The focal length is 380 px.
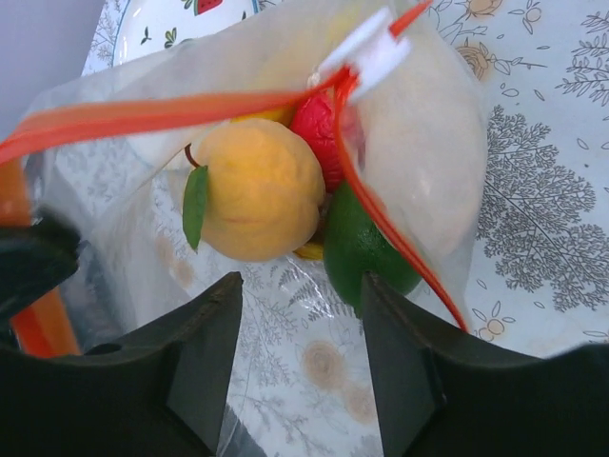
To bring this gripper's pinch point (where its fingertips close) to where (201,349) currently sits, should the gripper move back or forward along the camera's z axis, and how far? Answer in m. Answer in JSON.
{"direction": "back", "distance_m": 0.055}

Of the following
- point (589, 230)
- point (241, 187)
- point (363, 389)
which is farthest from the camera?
point (363, 389)

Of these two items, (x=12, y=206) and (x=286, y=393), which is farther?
(x=286, y=393)

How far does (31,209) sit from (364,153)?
0.392 ft

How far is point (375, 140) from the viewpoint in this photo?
157 millimetres

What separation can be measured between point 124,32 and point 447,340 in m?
0.46

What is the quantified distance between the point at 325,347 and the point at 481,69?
8.88 inches

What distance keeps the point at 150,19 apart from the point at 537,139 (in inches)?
14.81

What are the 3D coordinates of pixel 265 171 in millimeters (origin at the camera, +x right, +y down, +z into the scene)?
(-18, -28, 172)

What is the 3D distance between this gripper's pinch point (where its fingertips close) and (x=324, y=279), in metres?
0.15

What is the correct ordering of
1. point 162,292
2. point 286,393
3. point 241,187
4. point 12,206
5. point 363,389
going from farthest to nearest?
point 162,292 > point 286,393 > point 363,389 > point 241,187 > point 12,206

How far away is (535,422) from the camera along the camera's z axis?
0.144 ft

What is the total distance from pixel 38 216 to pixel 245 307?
276mm

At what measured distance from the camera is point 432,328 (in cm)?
8.9

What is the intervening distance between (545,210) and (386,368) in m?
0.17

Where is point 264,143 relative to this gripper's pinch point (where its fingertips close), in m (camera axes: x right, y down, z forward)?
(-0.018, -0.061, 0.026)

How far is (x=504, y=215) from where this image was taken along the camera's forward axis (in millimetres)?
227

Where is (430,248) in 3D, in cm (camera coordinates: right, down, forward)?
(5.2, 0.6, 15.4)

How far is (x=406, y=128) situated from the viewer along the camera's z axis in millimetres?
153

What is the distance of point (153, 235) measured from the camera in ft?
1.34

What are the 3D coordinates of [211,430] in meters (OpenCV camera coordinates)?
(-0.026, 0.056, 0.105)

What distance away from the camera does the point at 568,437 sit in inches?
1.52

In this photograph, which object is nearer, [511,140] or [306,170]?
[306,170]

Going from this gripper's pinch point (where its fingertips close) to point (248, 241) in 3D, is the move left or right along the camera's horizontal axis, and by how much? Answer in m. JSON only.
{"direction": "left", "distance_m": 0.026}

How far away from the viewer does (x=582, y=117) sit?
8.05 inches

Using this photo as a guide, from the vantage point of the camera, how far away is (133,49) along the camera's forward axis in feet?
1.30

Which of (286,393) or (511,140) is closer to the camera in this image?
(511,140)
